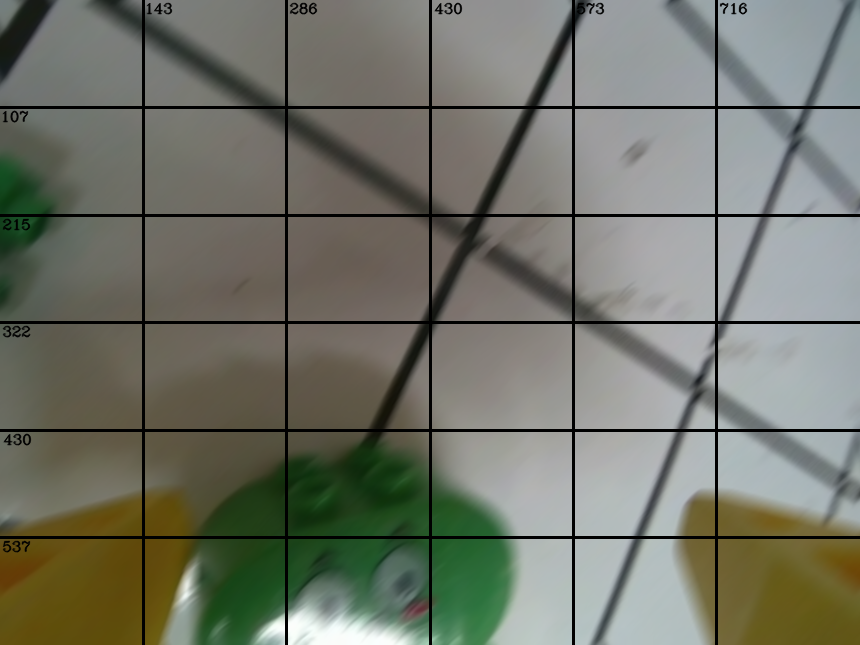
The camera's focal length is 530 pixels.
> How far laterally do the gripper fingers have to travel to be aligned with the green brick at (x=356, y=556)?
14 mm to the left.
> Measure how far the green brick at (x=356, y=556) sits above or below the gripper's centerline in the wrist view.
5 mm down.
